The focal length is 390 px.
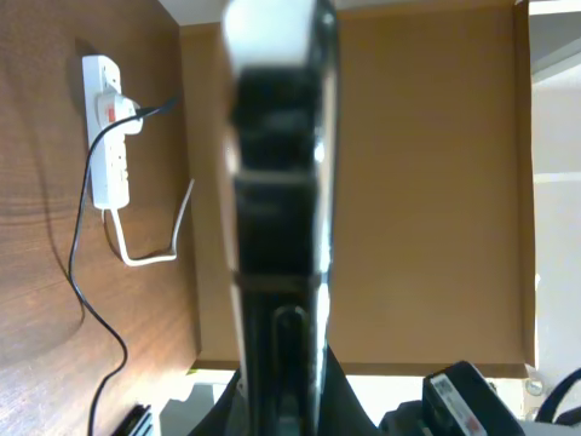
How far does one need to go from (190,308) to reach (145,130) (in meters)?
0.418

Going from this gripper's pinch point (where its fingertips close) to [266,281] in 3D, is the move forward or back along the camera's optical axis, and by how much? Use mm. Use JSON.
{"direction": "back", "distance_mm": 40}

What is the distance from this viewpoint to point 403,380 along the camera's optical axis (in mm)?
862

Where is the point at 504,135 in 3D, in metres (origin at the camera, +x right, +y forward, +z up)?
(0.471, 0.852, 0.183)

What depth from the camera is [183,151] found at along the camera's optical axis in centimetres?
91.0

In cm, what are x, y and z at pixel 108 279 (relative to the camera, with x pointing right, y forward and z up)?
(-26.0, 56.6, -8.8)

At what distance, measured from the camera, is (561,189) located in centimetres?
223.5

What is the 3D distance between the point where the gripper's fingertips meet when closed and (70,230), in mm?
477

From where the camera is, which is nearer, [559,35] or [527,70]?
[527,70]

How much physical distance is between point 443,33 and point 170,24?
0.609 metres

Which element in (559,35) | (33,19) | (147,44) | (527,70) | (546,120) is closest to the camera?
(33,19)

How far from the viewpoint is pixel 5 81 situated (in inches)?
15.59

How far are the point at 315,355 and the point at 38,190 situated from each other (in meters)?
0.468

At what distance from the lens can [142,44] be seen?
721 millimetres

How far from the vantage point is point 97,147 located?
1.755ft

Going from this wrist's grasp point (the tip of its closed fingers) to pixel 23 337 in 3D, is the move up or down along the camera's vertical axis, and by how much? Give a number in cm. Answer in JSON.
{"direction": "down", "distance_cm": 8.8}

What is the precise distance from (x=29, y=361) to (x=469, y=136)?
0.870m

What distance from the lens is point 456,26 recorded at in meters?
0.866

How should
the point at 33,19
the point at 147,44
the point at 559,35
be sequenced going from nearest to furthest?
the point at 33,19 < the point at 147,44 < the point at 559,35

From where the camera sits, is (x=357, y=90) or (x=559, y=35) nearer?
(x=357, y=90)

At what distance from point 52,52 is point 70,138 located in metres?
0.101

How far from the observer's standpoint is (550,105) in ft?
6.632

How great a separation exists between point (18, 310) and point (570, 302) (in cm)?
273.3

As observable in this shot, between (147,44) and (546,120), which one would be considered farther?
(546,120)

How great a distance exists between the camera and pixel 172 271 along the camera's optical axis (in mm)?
813

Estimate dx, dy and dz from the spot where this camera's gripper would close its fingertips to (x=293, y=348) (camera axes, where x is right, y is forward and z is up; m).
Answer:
(-0.001, -0.035, 0.014)

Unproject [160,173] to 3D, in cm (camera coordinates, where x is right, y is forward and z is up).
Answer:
(-25.4, 77.5, 8.6)
